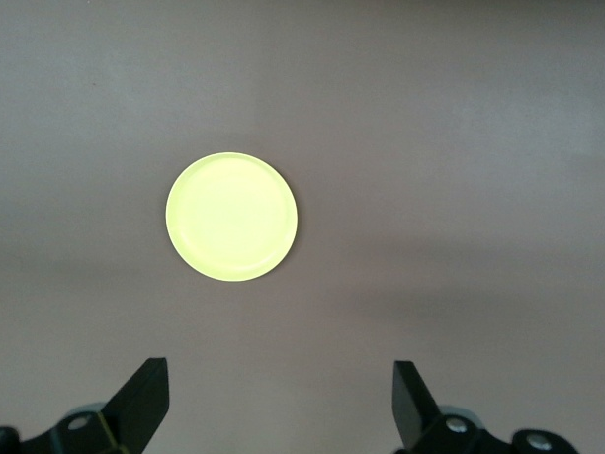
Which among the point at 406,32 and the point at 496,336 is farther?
the point at 496,336

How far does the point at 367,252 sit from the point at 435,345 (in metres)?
0.191

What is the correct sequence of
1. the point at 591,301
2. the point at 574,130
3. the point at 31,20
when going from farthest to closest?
the point at 591,301, the point at 574,130, the point at 31,20

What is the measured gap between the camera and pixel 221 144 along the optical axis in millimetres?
542

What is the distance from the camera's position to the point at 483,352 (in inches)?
23.80

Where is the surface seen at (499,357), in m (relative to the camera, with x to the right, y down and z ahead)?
(0.319, 0.211, 0.607)

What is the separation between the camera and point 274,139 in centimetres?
54.2

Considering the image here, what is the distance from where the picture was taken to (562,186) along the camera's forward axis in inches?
22.02

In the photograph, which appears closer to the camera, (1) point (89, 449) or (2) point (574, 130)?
(1) point (89, 449)

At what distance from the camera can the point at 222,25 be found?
0.513 meters

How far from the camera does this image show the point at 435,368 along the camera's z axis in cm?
60.8

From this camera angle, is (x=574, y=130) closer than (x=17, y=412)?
Yes

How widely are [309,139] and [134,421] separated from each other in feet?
1.523

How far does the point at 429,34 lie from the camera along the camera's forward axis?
51.9 cm

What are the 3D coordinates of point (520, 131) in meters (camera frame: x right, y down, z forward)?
(0.315, -0.139, 0.544)

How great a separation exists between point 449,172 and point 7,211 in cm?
64.1

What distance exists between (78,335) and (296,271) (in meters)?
0.351

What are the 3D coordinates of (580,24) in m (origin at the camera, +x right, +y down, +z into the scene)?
(0.384, -0.280, 0.519)

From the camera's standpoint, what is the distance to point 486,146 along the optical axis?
0.547m

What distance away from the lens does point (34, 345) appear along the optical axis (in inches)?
23.30

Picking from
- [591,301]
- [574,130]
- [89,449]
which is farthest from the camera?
[591,301]

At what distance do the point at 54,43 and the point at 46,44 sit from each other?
10 mm

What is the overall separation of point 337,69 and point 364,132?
0.302 feet
